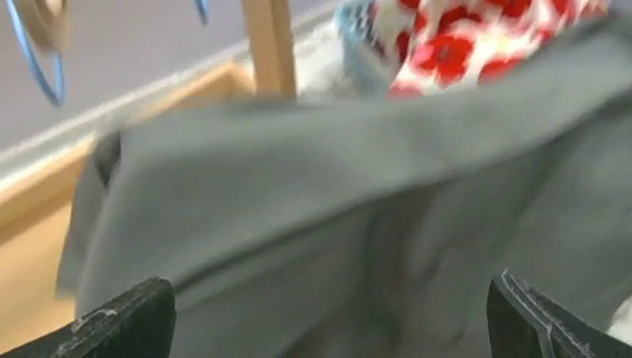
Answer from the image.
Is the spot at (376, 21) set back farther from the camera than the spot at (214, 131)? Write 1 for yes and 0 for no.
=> 1
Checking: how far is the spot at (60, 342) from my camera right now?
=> 103 mm
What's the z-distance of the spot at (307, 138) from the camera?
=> 210 mm
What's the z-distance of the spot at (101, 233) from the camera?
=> 223 mm
